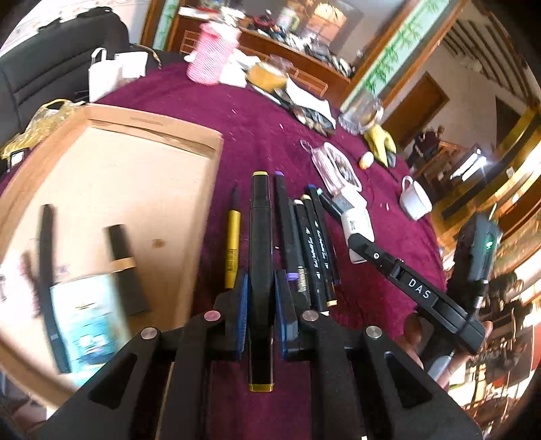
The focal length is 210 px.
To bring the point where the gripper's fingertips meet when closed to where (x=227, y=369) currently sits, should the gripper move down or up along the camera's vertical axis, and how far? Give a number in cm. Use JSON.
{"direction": "down", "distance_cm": 8.6}

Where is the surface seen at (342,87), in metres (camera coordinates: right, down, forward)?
(0.498, -0.821, 1.003)

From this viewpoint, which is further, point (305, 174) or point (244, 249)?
point (305, 174)

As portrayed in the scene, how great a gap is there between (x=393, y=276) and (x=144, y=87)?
464mm

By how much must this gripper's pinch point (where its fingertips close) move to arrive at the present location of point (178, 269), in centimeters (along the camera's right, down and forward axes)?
(-7.0, 0.5, 3.4)

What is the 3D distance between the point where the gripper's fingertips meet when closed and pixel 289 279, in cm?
8.1

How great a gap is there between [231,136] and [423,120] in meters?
5.304

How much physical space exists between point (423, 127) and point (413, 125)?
11.45 inches

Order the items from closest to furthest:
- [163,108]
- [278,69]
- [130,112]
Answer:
[130,112]
[163,108]
[278,69]

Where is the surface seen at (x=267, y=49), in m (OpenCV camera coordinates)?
(0.040, -0.981, 0.880)

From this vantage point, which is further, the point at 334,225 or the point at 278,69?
the point at 278,69

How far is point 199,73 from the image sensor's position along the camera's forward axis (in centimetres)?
34.1

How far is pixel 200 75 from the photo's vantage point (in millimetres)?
346

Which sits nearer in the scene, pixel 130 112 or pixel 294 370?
pixel 294 370

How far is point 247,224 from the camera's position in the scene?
0.745 ft

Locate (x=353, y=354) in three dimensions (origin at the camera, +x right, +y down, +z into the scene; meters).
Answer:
(0.035, 0.050, 0.062)

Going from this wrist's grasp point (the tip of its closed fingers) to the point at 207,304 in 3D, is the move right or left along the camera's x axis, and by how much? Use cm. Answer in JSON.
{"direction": "left", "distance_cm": 4.5}

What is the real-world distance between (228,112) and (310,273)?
302 millimetres

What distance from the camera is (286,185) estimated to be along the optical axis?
11.40 inches

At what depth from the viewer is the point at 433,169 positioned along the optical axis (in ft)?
8.502

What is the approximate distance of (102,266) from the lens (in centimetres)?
13.3

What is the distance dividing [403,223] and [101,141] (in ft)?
1.923

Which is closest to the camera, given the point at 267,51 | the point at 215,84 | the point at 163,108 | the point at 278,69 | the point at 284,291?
the point at 284,291

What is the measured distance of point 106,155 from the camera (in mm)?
187

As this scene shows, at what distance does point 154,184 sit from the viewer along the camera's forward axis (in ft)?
0.649

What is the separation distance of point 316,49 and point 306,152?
1135 millimetres

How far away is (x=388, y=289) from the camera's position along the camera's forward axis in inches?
10.61
